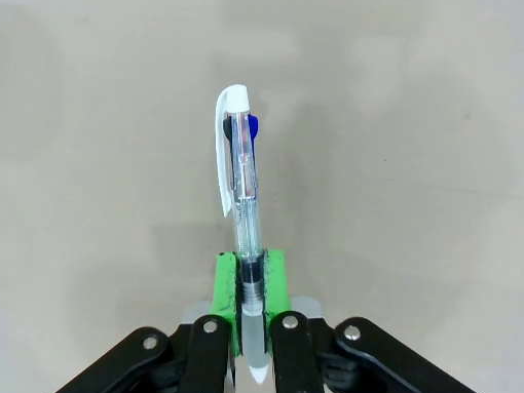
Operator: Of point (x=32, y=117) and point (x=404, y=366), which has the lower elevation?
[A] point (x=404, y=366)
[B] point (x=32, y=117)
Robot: [B]
